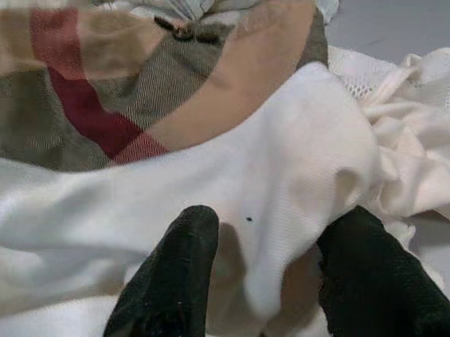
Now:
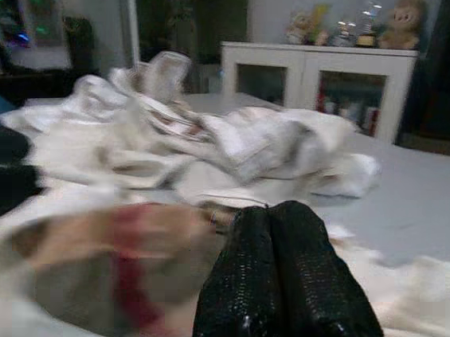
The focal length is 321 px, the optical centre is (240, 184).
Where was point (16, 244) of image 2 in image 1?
out of view
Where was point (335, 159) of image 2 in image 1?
out of view
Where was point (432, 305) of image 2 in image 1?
[430, 90]
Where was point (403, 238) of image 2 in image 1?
[381, 53]
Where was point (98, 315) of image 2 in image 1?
[54, 147]
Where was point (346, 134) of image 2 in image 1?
out of view
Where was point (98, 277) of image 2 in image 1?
[36, 101]
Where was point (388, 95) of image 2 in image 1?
out of view
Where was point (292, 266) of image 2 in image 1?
on the gripper
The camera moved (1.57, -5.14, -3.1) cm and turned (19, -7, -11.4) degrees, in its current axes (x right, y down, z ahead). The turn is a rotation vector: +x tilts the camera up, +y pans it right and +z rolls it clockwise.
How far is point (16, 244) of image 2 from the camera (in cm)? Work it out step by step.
Same point in image 1: out of view, so can't triangulate
Estimated depth ≈ 18.3 cm
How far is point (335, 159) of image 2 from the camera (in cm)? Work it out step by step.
Same point in image 1: out of view, so can't triangulate
Estimated depth ≈ 43.0 cm
